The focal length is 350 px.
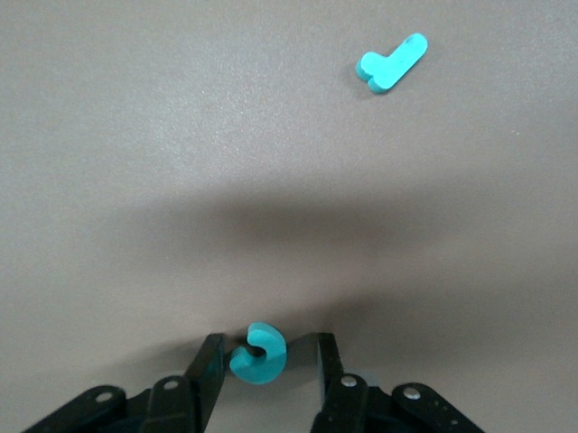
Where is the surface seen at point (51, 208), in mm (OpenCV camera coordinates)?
(-100, -5, 144)

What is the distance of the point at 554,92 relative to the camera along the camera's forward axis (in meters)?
0.146

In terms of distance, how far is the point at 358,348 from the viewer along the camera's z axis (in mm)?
158

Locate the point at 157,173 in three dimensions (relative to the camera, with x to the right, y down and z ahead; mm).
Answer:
(-55, -19, 144)

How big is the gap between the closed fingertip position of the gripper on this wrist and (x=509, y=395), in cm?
11.6

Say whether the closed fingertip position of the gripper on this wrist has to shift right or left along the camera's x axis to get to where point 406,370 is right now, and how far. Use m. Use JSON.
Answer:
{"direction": "right", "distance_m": 0.063}

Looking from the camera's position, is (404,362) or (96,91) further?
(404,362)

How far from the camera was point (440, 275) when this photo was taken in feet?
0.508

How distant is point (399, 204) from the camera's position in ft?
0.491

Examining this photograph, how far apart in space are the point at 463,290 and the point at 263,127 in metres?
0.114

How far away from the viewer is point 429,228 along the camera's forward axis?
0.497 ft

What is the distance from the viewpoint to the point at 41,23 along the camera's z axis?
13.4cm

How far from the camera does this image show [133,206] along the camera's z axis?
0.145 m

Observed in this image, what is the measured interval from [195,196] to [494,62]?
0.135 m

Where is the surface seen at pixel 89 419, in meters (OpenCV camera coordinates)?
(-0.056, 0.055, 0.096)

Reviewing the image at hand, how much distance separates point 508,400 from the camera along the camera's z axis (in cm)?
16.5

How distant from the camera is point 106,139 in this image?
0.463ft

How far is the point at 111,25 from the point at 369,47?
0.102m

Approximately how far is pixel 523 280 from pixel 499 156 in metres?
0.057

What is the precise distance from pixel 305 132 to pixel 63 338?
13.8 cm

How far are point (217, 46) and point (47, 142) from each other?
3.11 inches

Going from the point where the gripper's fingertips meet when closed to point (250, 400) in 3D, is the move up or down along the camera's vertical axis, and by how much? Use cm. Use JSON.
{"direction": "down", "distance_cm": 2.1}

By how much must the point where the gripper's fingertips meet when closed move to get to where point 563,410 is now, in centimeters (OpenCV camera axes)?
(14.0, 2.9, 0.2)
